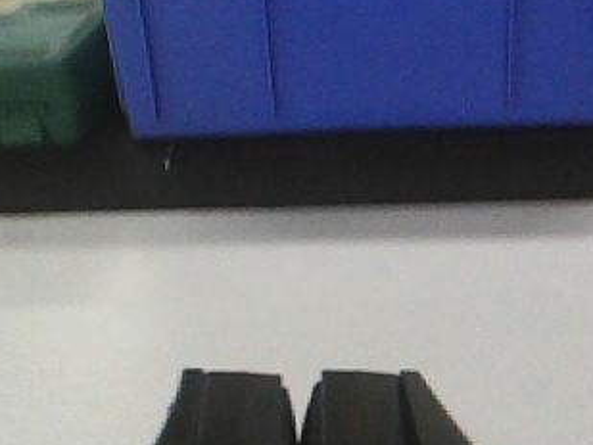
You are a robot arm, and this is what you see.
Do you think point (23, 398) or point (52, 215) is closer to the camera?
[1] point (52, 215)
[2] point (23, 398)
[2]
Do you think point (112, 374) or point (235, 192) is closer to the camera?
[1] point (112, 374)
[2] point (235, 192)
[1]
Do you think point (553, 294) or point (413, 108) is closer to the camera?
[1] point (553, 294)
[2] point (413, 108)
[1]
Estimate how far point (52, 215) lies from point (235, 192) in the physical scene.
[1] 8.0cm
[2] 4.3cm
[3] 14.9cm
[3]
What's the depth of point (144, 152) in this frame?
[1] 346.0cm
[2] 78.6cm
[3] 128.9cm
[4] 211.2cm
[2]
